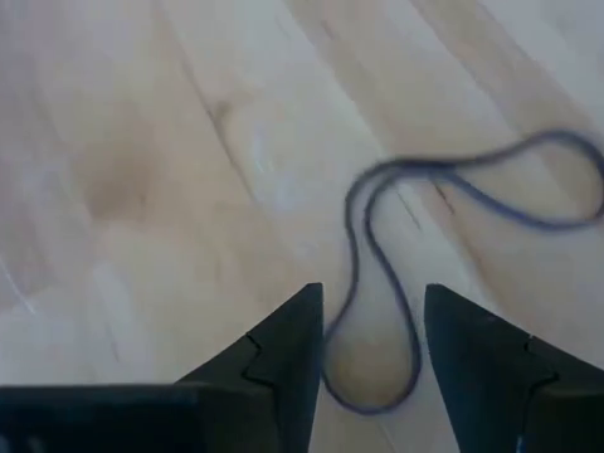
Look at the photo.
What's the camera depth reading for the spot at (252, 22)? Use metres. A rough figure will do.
Approximately 0.15 m.
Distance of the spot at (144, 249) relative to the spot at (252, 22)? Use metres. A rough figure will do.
Approximately 0.09 m.
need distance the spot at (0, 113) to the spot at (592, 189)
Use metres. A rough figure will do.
Approximately 0.19 m.
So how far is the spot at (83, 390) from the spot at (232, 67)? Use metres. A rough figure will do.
Approximately 0.13 m.
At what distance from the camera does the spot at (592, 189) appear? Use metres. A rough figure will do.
Approximately 0.13 m.
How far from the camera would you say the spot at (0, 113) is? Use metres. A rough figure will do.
Approximately 0.14 m.
